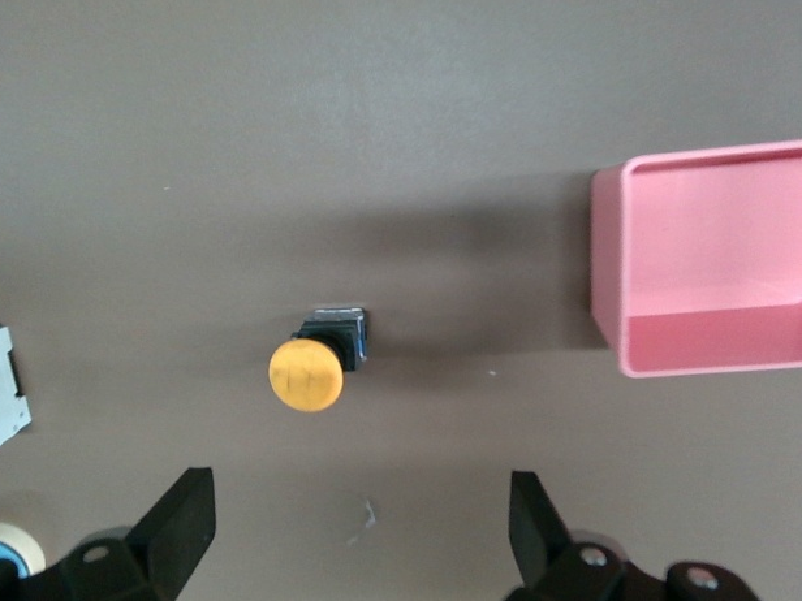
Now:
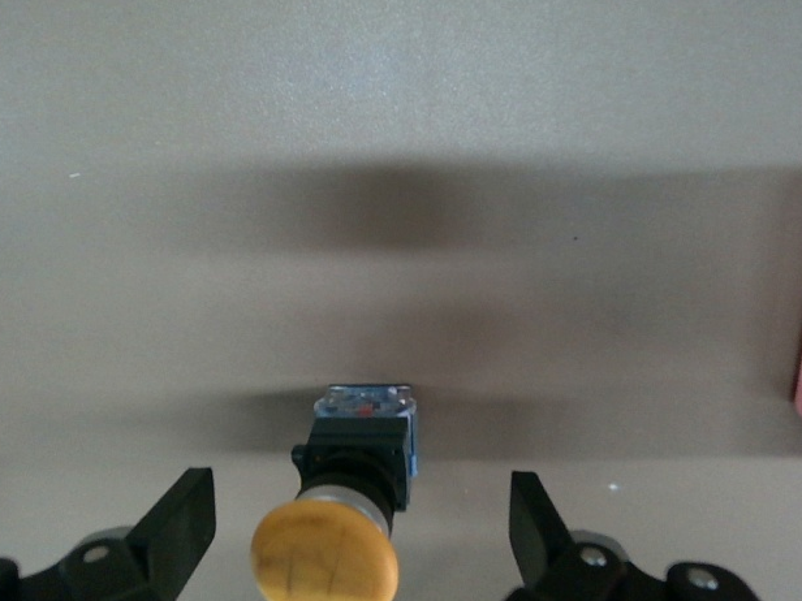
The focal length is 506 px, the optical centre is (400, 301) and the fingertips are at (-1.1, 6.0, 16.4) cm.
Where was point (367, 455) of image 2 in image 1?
[332, 333]
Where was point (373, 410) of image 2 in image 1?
[338, 317]
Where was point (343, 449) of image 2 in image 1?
[318, 330]
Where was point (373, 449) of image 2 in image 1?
[335, 331]
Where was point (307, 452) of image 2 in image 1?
[299, 334]
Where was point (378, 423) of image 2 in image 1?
[339, 321]
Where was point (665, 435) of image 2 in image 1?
[519, 336]
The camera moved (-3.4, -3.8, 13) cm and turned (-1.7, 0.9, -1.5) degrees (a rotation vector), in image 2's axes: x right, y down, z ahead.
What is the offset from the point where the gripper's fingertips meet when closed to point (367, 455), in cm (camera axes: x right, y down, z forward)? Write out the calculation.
In image 1: (332, 333)
Lens distortion: small
Corrected for the turn = (332, 333) rotated by (1.7, -0.9, 1.5) degrees = (323, 316)
Disparity in y = 316 − 455 = -139 px
Pixels from centre = 316 − 301 = 15 px
Depth = (focal length × move down − pixels from centre × move ahead) ÷ disparity = (506 × (-3.8) − 15 × 13) ÷ (-139) = (-1922.8 − 195) ÷ (-139) = -2117.8 ÷ (-139) = 15.2 cm
Right of the camera = (x − centre x) × depth ÷ focal length = (367 − 400) × 15.2 ÷ 506 = -1.0 cm
Down from the camera = (y − centre y) × depth ÷ focal length = (455 − 301) × 15.2 ÷ 506 = 4.6 cm
From the fingertips = (right, down, depth) − fingertips = (-1.0, 4.6, 15.2) − (-1.1, 6.0, 16.4) = (0.1, -1.4, -1.2) cm
If I closed now, would that point be between the fingertips? maybe
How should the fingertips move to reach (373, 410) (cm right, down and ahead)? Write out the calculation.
In image 1: (338, 317)
Lens distortion: small
Corrected for the turn = (338, 317) rotated by (1.7, -0.9, 1.5) degrees = (330, 300)
Disparity in y = 300 − 410 = -110 px
Pixels from centre = 300 − 301 = -1 px
Depth = (focal length × move down − pixels from centre × move ahead) ÷ disparity = (506 × (-3.8) − (-1) × 13) ÷ (-110) = (-1922.8 − (-13)) ÷ (-110) = -1909.8 ÷ (-110) = 17.4 cm
Right of the camera = (x − centre x) × depth ÷ focal length = (373 − 400) × 17.4 ÷ 506 = -0.9 cm
Down from the camera = (y − centre y) × depth ÷ focal length = (410 − 301) × 17.4 ÷ 506 = 3.7 cm
From the fingertips = (right, down, depth) − fingertips = (-0.9, 3.7, 17.4) − (-1.1, 6.0, 16.4) = (0.2, -2.3, 1.0) cm
If I closed now, would that point be between the fingertips? no
